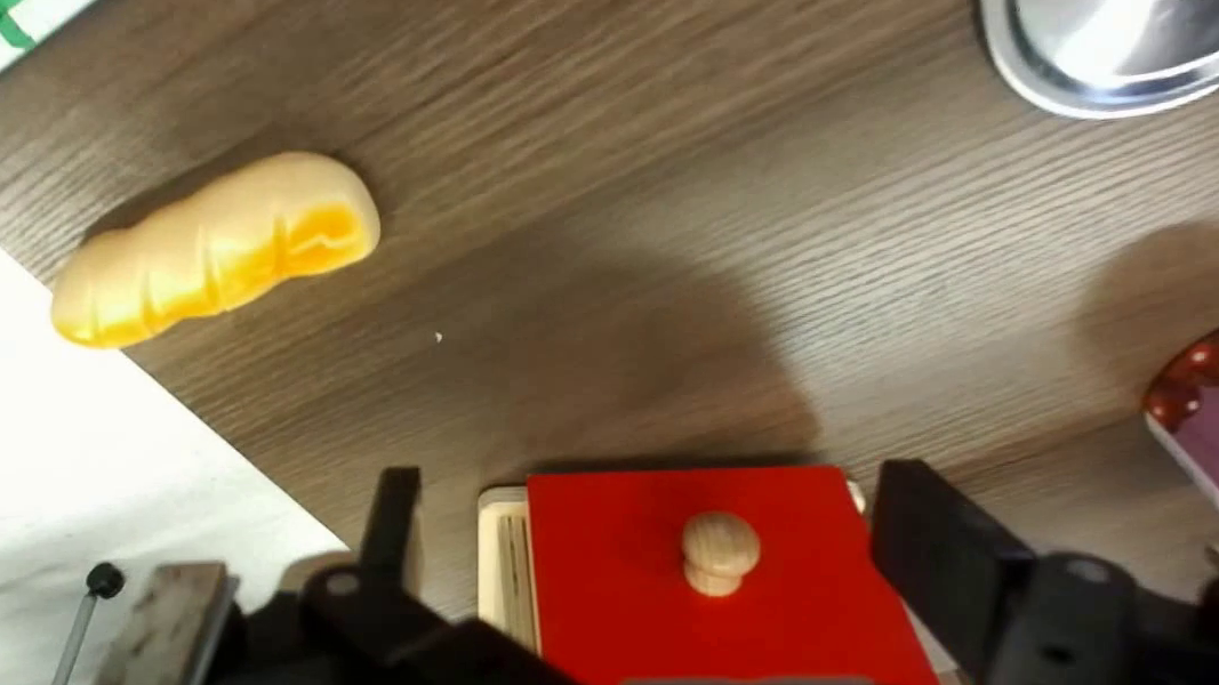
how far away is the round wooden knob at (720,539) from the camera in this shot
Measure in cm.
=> 27.0
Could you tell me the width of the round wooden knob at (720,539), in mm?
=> 24
